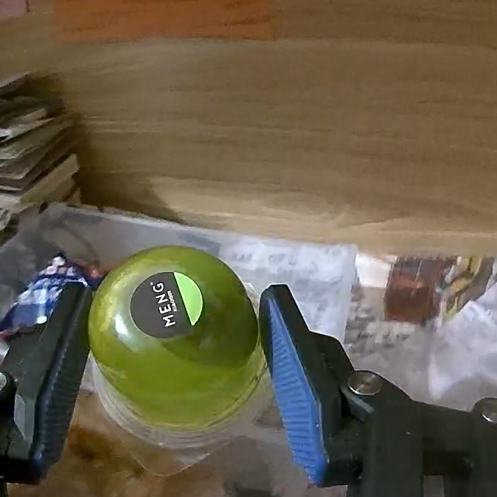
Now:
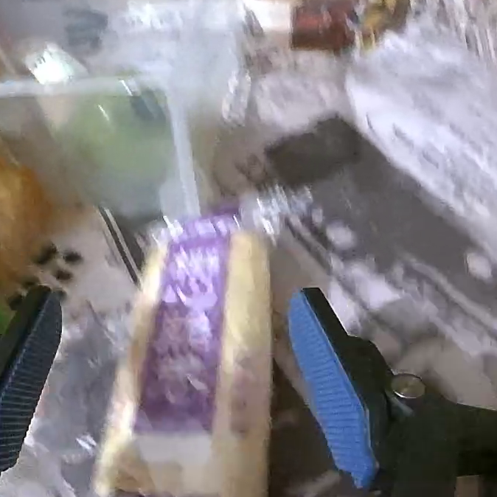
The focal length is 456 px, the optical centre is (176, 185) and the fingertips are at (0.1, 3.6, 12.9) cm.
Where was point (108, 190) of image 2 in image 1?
[230, 457]
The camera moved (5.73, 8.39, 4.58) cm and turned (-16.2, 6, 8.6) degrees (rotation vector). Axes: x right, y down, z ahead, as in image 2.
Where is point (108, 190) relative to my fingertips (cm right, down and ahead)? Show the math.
In image 1: (230, 457)
Lens distortion: too large to triangulate
Depth ≈ 20.1 cm
Right of the camera = (x - centre x) × depth / focal length = (108 - 176) × 20.1 / 456 = -3.0 cm
Down from the camera = (y - centre y) × depth / focal length = (190 - 185) × 20.1 / 456 = 0.2 cm
From the fingertips = (right, down, depth) - fingertips = (-3.0, 0.2, 20.1) - (0.1, 3.6, 12.9) = (-3.1, -3.4, 7.2) cm
Is that point where the fingertips would close? no
